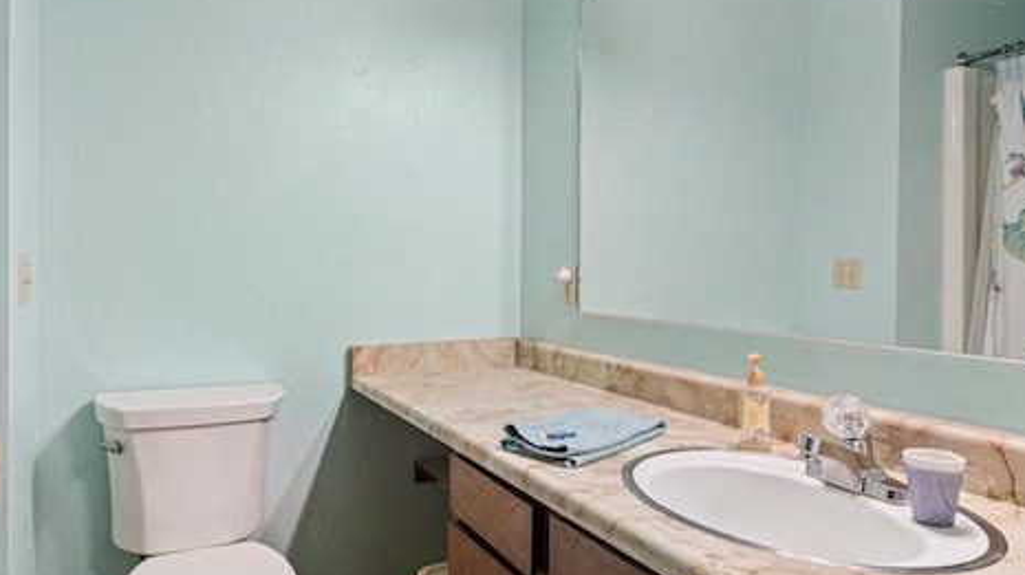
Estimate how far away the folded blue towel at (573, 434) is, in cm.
119.4
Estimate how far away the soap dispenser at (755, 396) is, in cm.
125.3
